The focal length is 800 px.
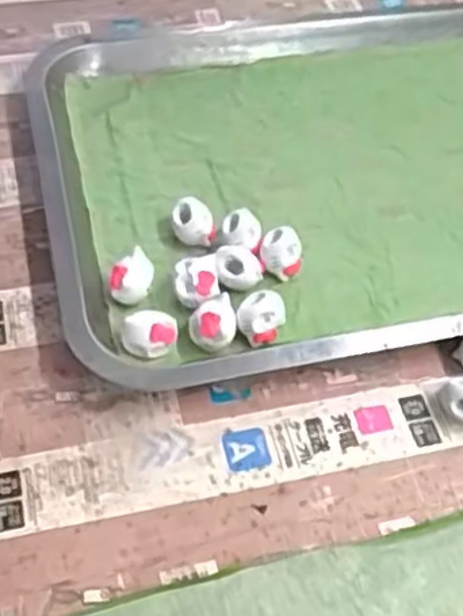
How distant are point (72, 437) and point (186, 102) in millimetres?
244

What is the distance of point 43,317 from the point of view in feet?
1.35

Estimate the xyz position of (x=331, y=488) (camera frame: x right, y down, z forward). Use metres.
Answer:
(0.045, 0.081, 0.355)

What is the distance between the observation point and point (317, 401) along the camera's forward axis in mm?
383

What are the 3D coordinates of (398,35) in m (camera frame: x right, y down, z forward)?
(0.115, -0.185, 0.557)

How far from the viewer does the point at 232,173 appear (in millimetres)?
476

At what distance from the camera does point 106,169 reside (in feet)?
1.54

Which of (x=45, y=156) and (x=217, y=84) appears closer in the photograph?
(x=45, y=156)

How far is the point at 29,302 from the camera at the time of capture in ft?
1.36

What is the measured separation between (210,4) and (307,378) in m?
0.32

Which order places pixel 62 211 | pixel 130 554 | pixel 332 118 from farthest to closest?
pixel 332 118
pixel 62 211
pixel 130 554

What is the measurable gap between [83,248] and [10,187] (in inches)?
2.63

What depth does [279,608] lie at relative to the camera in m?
0.32

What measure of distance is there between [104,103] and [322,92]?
0.14 metres

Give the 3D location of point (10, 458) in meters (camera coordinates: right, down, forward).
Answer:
(-0.098, 0.067, 0.357)

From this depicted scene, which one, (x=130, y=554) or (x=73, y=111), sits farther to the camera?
(x=73, y=111)

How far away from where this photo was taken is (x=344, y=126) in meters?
0.50

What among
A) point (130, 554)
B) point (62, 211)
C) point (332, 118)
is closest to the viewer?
point (130, 554)

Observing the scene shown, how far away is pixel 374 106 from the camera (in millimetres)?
521

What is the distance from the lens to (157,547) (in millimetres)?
334

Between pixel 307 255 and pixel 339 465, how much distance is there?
0.12 metres

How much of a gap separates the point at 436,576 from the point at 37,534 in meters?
0.17

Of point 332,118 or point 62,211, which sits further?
point 332,118
